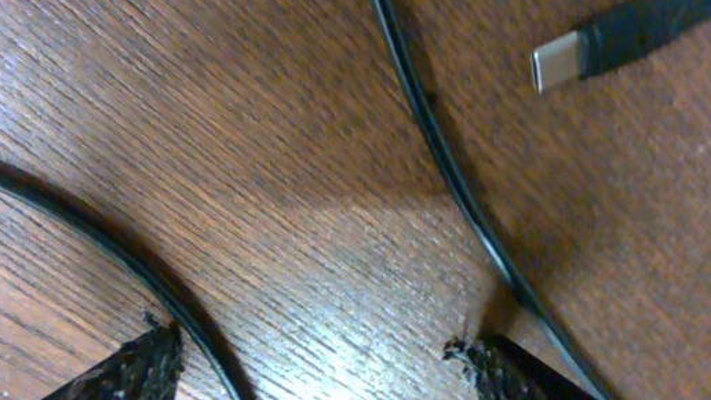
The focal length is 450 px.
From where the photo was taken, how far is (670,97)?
83 millimetres

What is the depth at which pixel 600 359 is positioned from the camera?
10.1 cm

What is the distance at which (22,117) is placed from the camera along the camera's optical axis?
80mm

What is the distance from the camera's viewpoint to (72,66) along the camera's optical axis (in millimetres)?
77

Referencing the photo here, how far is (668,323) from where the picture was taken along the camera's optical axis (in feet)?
0.32

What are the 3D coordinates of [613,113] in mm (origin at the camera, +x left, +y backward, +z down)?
(-48, -84, -16)

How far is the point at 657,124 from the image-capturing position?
0.09m

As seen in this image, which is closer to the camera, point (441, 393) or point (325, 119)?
point (325, 119)

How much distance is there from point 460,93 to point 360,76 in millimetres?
18

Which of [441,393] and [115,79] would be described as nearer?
[115,79]

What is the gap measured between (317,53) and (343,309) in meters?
0.05

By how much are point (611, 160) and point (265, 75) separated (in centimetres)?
6.7

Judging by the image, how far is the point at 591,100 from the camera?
0.271 ft

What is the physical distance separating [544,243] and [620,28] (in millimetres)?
41

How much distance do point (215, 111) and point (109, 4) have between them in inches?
0.98

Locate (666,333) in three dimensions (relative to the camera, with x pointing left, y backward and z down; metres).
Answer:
(-0.068, -0.099, 0.029)

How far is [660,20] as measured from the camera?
0.08 meters

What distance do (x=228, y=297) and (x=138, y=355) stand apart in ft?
0.07

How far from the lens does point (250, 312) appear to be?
9.4 cm

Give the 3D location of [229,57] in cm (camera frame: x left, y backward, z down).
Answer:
(2.2, -7.8, -2.5)
